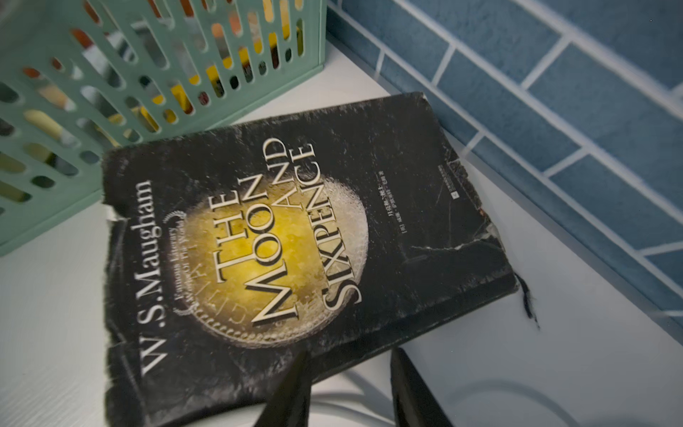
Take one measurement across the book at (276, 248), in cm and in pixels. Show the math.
Physical size ~ 22.6 cm
Edge pixels: (105, 299), (475, 191)
Apparent size = sqrt((475 - 105)**2 + (299 - 191)**2) = 385 px
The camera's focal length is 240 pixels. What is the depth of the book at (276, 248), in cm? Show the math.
Depth = focal length * physical size / apparent size = 240 * 22.6 / 385 = 14.1 cm
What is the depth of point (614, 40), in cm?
14.3
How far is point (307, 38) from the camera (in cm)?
20.3
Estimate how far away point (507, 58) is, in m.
0.188
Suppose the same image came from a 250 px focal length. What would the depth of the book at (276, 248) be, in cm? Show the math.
Depth = focal length * physical size / apparent size = 250 * 22.6 / 385 = 14.7 cm
